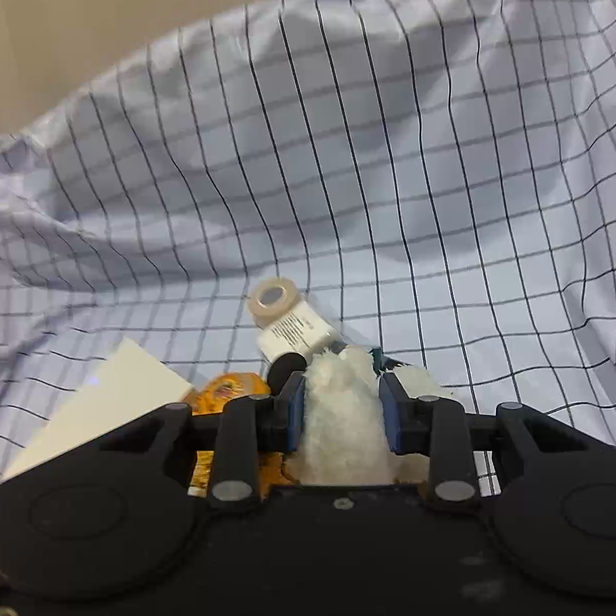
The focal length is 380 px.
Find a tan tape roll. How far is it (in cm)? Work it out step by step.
Location: (272, 299)
Edges: (250, 312), (294, 284)
Size in pixels = sqrt((294 - 250)^2 + (312 - 284)^2) = 52 px
Real size ≈ 4.7 cm
Distance = focal length * real size / size in pixels = 380 * 4.7 / 52 = 34.3 cm
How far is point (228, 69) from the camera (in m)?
0.281
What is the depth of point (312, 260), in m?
0.384
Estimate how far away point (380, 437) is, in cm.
10.7
